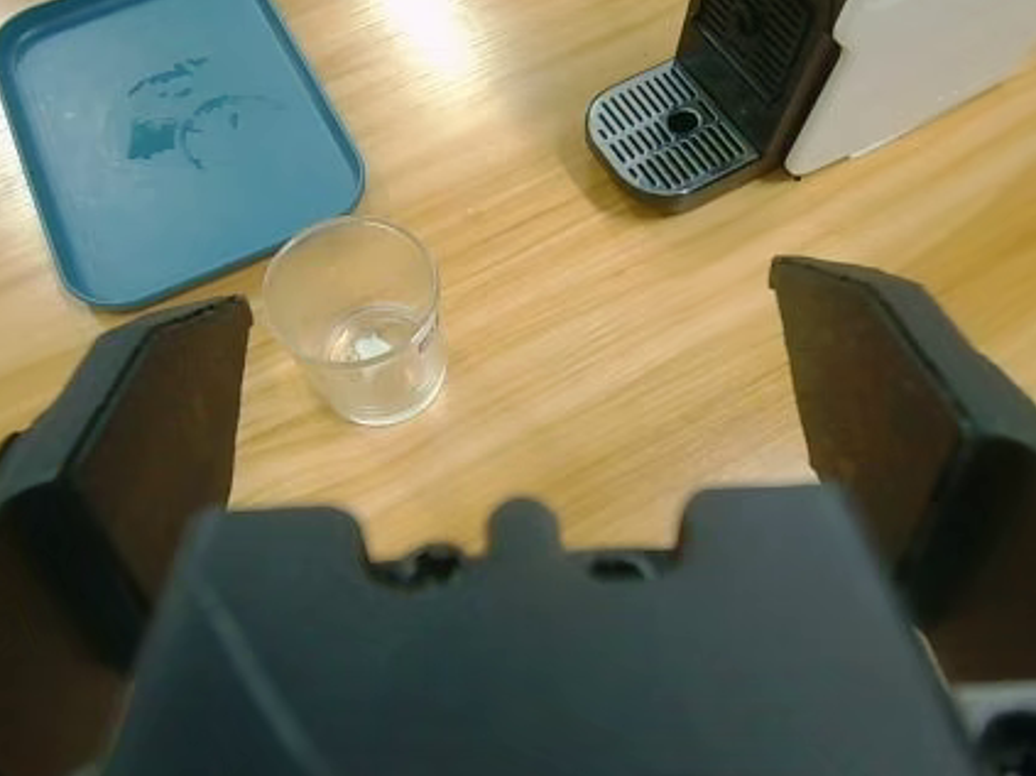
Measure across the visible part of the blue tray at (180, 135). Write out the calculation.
True size: about 17.2 cm
Edge pixels: (27, 180), (307, 68)
Size in the image = sqrt((307 - 27)^2 + (180 - 68)^2) = 302 px
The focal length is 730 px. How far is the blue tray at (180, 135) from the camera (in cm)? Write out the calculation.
Depth = focal length * true size / size in the image = 730 * 17.2 / 302 = 41.6 cm
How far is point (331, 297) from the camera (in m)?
0.382
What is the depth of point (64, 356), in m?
0.375
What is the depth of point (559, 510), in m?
0.345
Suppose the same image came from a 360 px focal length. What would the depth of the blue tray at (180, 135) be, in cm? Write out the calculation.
Depth = focal length * true size / size in the image = 360 * 17.2 / 302 = 20.5 cm
